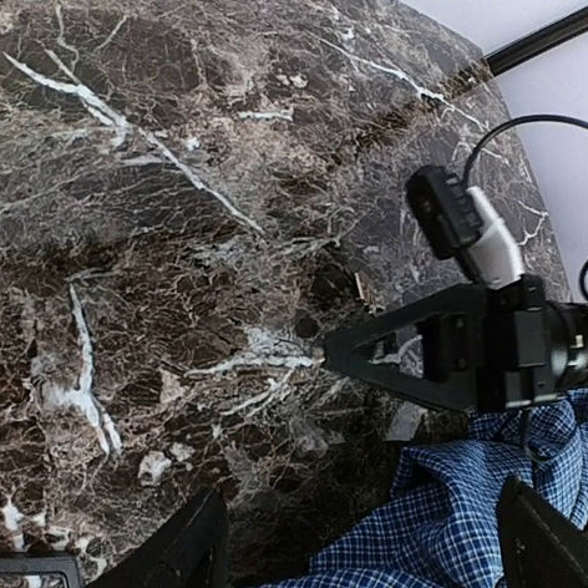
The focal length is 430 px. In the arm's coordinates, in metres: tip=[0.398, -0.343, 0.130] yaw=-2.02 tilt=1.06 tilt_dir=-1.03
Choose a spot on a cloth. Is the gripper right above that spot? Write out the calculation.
Cloth: pixel (432, 538)
Going straight down, the gripper lands at: (180, 481)
Gap right in the image ≈ 0.089 m
Gap up in the image ≈ -0.026 m
Image right, in the arm's axes = (cos(yaw), sin(yaw)) = (cos(-2.02), sin(-2.02)) = (-0.434, -0.901)
Image up, in the arm's axes = (-sin(yaw), cos(yaw)) = (0.901, -0.434)
Move = gap right · image right + gap up · image up = 0.089 · (-0.434, -0.901) + (-0.026) · (0.901, -0.434) = (-0.062, -0.069) m
Target = tip + move = (0.398, -0.343) + (-0.062, -0.069) = (0.336, -0.412) m
Length of the move = √((-0.062)² + (-0.069)²) = 0.093 m
Lined up (within 0.02 m)? 0.093 ≥ 0.02, so no
